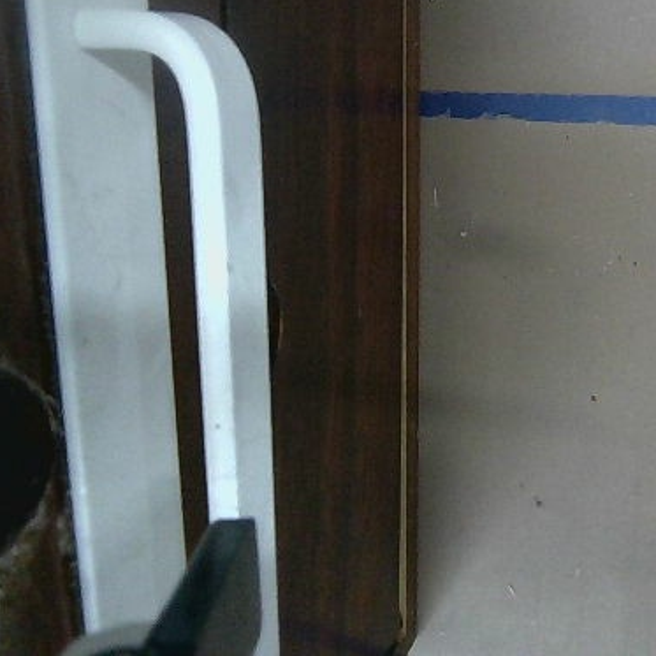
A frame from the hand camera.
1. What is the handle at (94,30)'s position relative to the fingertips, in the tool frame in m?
Left: 0.074 m, up: 0.096 m and back: 0.003 m
